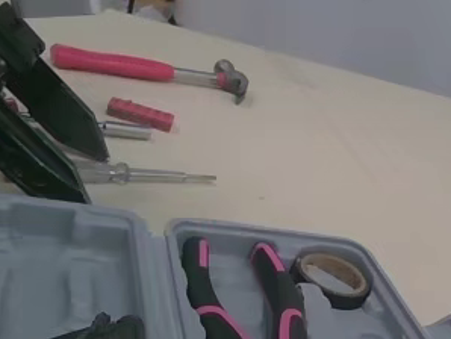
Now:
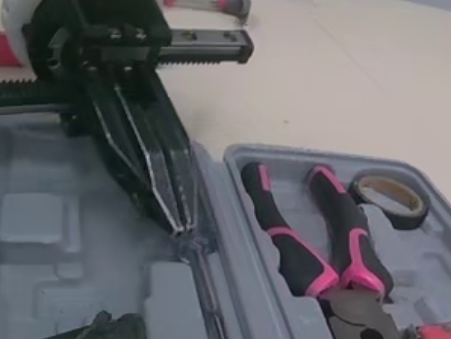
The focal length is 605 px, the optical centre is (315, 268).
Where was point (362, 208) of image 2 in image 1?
[300, 287]
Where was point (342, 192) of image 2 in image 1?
[281, 271]
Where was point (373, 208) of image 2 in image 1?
[312, 287]
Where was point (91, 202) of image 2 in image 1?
[18, 274]
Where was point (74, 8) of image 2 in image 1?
moved
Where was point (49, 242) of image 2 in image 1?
out of view
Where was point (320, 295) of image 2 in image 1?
out of view
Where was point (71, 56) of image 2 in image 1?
moved
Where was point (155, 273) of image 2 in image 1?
out of view
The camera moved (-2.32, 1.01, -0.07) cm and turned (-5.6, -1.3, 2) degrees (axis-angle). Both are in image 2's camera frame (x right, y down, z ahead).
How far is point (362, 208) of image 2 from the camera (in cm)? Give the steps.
In image 1: (300, 287)
Lens distortion: small
With the camera's turn undone = (300, 287) rotated by (5.6, 1.3, -2) degrees = (313, 228)
Disparity in x = 313 - 362 = -49 px
Pixels from centre = 313 - 315 = -2 px
Depth = (focal length × move right - pixels from centre × move ahead) / disparity = (605 × (-2.32) - (-2) × (-0.07)) / (-49) = (-1403.6 - 0.14) / (-49) = -1403.74 / (-49) = 28.6 cm
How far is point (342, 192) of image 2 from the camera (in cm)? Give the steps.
In image 1: (281, 271)
Lens distortion: small
With the camera's turn undone = (281, 271) rotated by (5.6, 1.3, -2) degrees = (294, 213)
Disparity in x = 294 - 342 = -48 px
Pixels from centre = 294 - 315 = -21 px
Depth = (focal length × move right - pixels from centre × move ahead) / disparity = (605 × (-2.32) - (-21) × (-0.07)) / (-48) = (-1403.6 - 1.47) / (-48) = -1405.07 / (-48) = 29.3 cm
